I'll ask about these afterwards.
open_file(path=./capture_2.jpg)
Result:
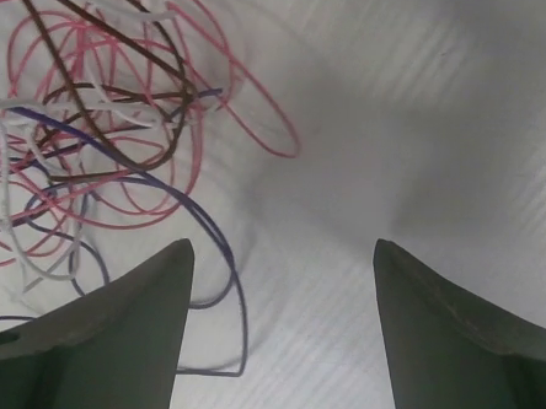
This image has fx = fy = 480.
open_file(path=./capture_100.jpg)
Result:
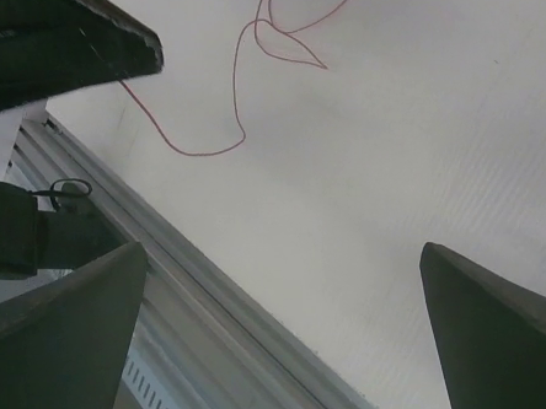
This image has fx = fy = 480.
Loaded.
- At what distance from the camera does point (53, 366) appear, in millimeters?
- 93 mm, roughly.
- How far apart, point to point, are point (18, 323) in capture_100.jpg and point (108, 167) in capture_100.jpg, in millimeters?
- The distance is about 501 mm.
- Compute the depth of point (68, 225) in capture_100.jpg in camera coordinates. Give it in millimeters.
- About 510 mm.
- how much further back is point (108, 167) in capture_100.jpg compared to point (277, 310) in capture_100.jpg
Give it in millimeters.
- Point (108, 167) in capture_100.jpg is 190 mm farther back.
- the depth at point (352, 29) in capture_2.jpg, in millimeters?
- Its depth is about 144 mm.
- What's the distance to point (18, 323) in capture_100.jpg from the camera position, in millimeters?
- About 85 mm from the camera.
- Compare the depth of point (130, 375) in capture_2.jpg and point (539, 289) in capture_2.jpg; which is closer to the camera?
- Should be point (130, 375) in capture_2.jpg.
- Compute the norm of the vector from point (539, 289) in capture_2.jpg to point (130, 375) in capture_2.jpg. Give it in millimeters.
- ~123 mm
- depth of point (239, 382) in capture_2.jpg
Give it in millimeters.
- Depth: 201 mm.
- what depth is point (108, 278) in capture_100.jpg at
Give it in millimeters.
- It's 121 mm away.
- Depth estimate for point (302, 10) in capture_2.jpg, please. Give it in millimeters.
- Point (302, 10) in capture_2.jpg sits about 147 mm away.
